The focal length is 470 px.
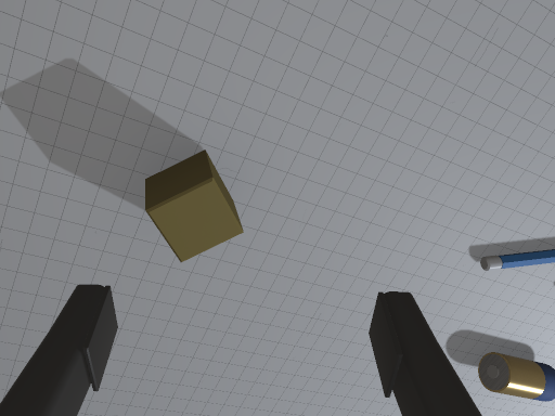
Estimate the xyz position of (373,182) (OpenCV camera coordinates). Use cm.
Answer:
(5.0, -1.3, 24.9)

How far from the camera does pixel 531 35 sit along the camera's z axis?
0.228m

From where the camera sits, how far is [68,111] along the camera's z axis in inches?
7.61

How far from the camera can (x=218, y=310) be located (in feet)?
0.876

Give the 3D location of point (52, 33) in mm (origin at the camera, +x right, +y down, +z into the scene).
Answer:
(-87, -68, 177)

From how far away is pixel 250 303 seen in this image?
0.270m

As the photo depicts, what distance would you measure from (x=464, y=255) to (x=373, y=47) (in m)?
0.145

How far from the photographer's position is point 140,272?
0.242 m

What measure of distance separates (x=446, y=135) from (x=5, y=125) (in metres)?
0.206

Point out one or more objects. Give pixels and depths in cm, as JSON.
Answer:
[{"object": "battery", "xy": [518, 377], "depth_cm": 32.6}, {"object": "cube", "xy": [192, 206], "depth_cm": 19.5}, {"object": "pencil", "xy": [539, 257], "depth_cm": 29.6}]

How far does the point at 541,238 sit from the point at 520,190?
44mm

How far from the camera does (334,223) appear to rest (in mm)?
256

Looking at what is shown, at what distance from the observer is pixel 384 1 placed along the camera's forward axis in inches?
8.00

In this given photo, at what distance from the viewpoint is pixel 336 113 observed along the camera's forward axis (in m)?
0.224
